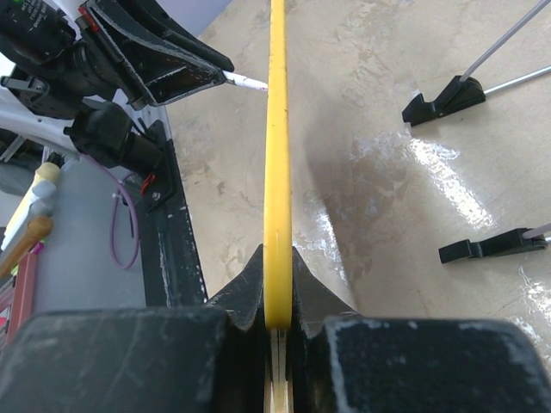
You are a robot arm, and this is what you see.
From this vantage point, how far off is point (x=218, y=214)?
0.485 m
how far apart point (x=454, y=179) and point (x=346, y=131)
0.140 m
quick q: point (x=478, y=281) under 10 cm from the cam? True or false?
false
